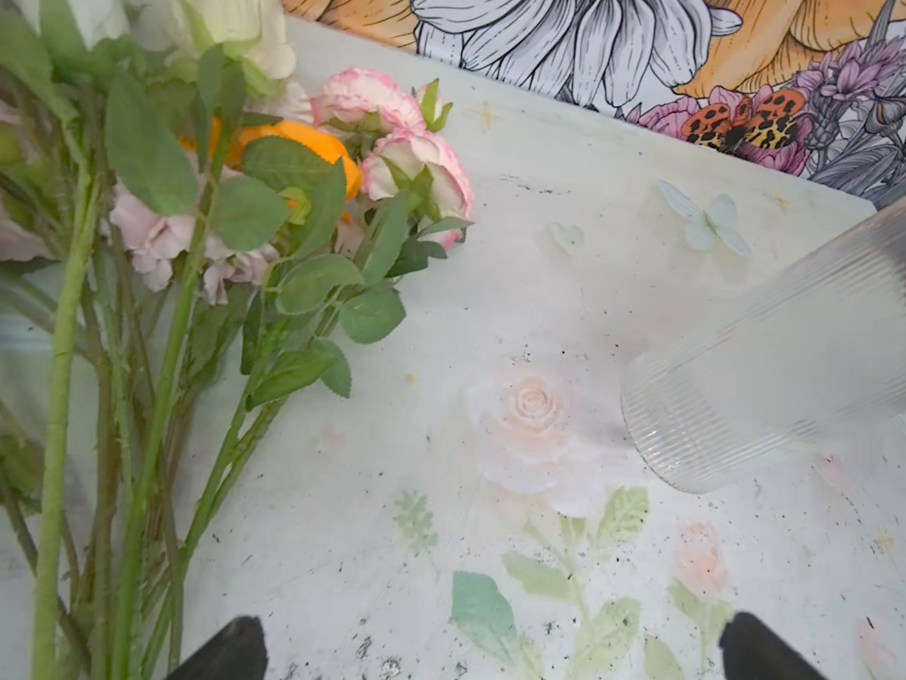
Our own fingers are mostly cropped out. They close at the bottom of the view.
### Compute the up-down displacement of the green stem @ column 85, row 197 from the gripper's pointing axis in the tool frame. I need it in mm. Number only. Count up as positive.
58

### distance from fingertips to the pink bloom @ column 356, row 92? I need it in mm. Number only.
328

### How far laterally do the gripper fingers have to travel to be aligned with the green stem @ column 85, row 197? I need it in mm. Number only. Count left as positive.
195

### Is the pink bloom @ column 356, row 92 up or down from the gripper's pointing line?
up

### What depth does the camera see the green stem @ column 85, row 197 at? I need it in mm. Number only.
228

